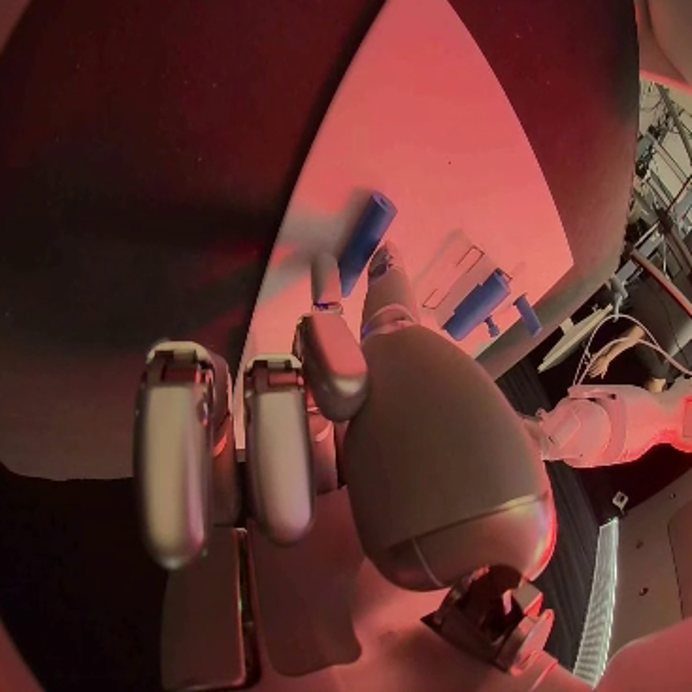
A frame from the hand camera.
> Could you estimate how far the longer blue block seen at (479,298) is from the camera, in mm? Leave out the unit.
184
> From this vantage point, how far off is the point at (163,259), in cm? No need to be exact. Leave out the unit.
11
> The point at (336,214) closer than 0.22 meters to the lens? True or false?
True
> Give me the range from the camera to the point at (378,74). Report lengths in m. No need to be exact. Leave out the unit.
0.07
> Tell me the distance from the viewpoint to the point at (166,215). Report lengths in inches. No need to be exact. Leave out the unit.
4
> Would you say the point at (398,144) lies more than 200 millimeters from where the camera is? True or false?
False
